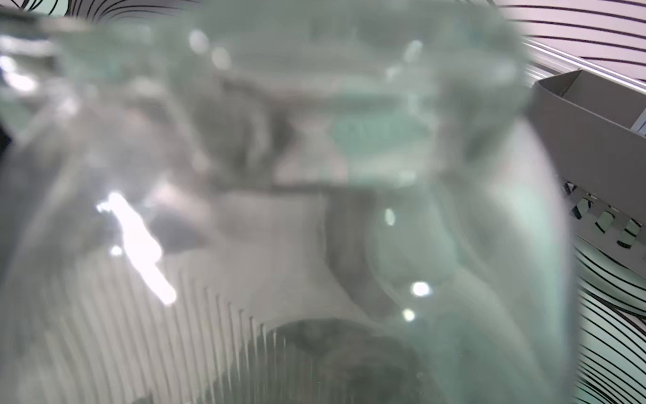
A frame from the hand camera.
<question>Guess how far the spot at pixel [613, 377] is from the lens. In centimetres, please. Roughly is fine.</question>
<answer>Maybe 37cm.</answer>
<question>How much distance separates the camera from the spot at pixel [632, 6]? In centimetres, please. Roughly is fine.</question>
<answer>Approximately 30cm.</answer>
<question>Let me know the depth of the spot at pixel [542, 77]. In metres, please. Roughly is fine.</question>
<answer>The camera is 0.33m from the spot at pixel [542, 77].</answer>
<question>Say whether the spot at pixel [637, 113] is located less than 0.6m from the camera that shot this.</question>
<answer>Yes</answer>
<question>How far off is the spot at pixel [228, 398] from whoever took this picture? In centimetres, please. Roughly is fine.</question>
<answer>It's about 7cm away.</answer>
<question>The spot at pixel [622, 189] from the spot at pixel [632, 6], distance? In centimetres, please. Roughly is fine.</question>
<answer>Estimated: 18cm.</answer>
